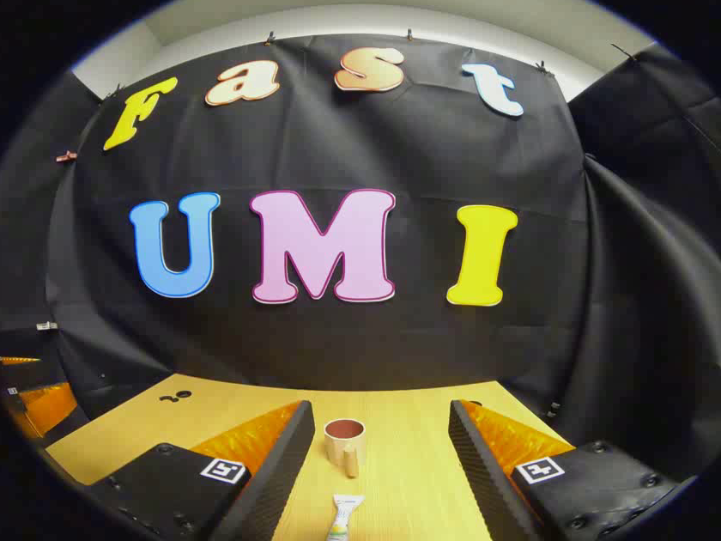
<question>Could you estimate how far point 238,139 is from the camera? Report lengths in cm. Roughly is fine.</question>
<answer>Around 62 centimeters</answer>
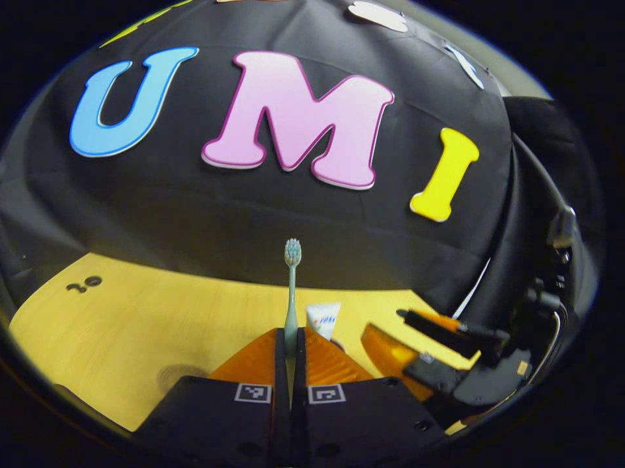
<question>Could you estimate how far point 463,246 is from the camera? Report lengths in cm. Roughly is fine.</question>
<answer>Around 59 centimeters</answer>
